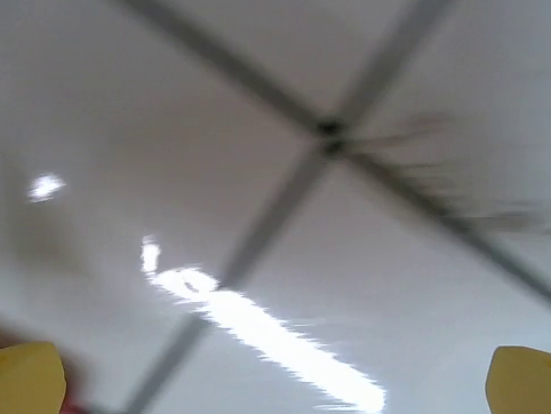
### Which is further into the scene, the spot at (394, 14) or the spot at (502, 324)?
The spot at (502, 324).

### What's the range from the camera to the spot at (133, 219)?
111 mm.

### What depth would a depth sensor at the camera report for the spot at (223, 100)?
104 mm.

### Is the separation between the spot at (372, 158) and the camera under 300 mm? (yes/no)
Yes.

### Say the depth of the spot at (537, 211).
118 mm.

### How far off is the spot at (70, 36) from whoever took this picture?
99 mm.

